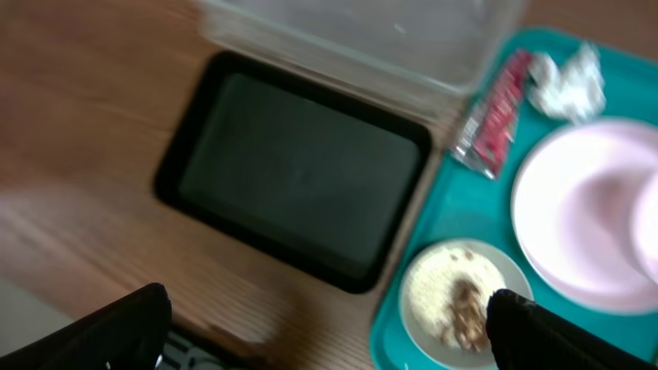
| L/R offset to the red wrapper at (485, 138) | 161 mm to the right |
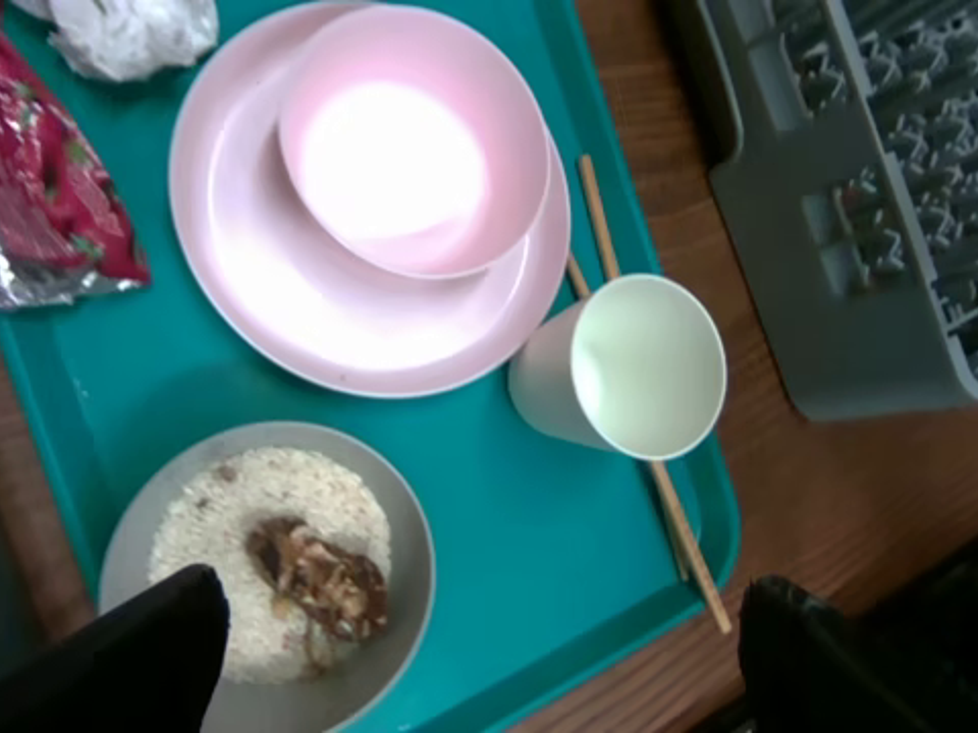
| L/R offset to the wooden chopstick at (681, 538) | 104 mm to the right |
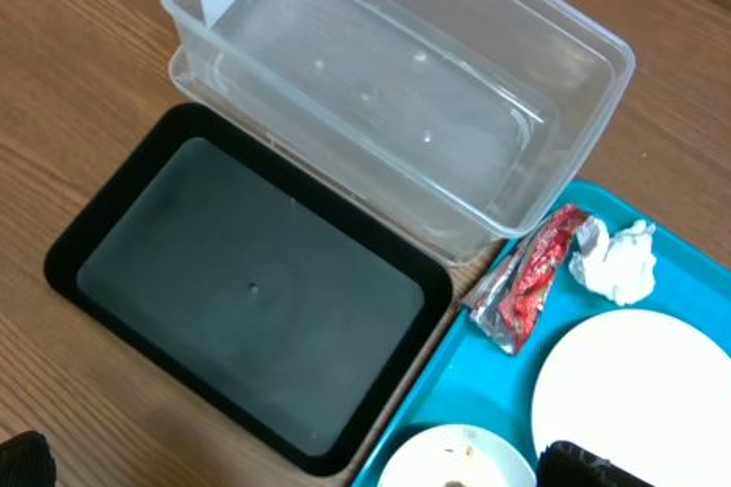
| L/R offset to the plate at (642, 396) | 280 mm to the right |
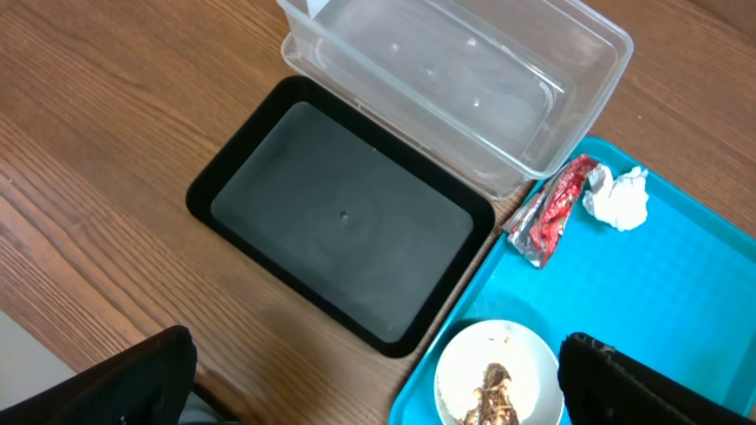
| L/R offset to the red wrapper at (536, 223) | 166 mm to the right |
